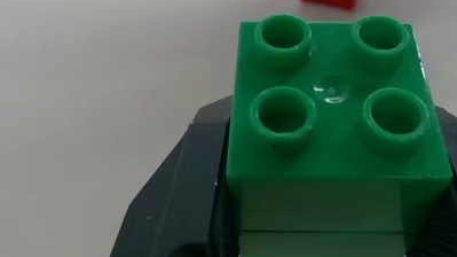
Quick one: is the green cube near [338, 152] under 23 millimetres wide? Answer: No.
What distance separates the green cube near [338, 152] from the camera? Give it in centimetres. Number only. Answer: 6.8
